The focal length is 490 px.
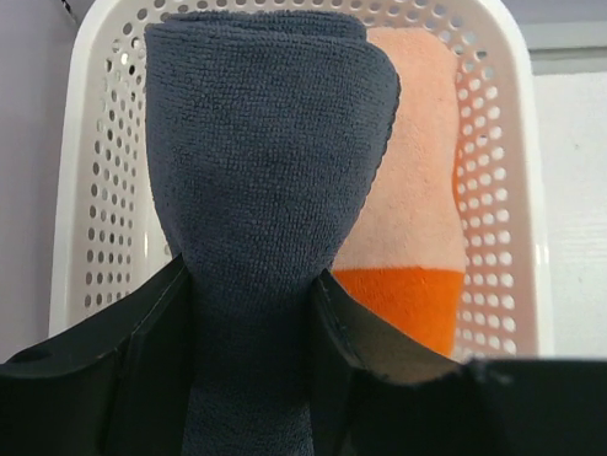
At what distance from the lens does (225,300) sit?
0.115m

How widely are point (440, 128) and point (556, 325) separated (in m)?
0.171

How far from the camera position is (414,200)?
0.790 ft

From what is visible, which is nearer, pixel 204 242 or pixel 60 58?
pixel 204 242

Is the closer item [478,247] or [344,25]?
[344,25]

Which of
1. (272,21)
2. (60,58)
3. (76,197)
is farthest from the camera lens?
(60,58)

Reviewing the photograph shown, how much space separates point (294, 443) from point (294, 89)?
8.9 cm

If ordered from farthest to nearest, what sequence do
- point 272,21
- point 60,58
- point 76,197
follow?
1. point 60,58
2. point 76,197
3. point 272,21

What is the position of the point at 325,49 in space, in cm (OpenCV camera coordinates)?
(0.4, -3.7, 10.1)

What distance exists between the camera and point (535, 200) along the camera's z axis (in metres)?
0.249

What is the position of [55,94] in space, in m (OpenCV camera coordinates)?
(-0.136, -0.074, 0.252)

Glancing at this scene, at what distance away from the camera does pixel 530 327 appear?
0.808 feet

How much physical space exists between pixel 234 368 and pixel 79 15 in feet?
0.823

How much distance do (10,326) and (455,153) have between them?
9.59 inches

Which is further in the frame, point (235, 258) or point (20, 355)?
point (235, 258)

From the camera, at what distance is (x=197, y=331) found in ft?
0.400

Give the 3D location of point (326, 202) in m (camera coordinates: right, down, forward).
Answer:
(0.005, -0.006, 0.110)

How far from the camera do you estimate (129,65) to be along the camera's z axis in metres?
0.257

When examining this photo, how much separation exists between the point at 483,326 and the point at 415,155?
102 millimetres

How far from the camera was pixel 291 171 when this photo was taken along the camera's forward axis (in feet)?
0.344

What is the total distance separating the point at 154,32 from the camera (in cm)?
10.6

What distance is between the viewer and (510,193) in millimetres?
257

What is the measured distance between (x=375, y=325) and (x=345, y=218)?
0.032 metres
